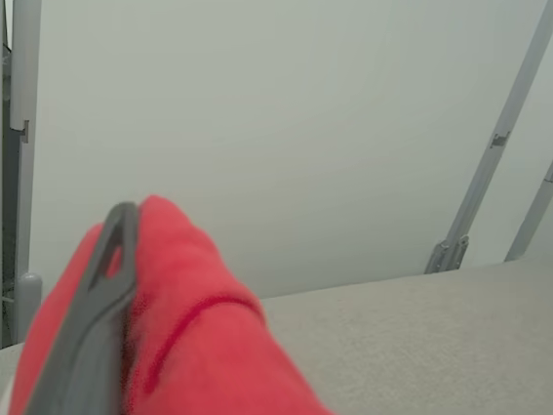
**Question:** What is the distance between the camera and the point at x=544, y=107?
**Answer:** Approx. 1173 millimeters.

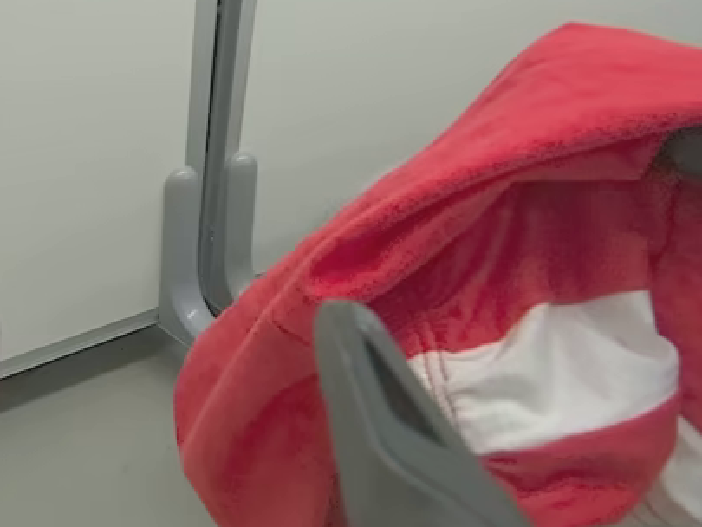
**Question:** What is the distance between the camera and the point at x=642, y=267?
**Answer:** Approx. 196 millimeters.

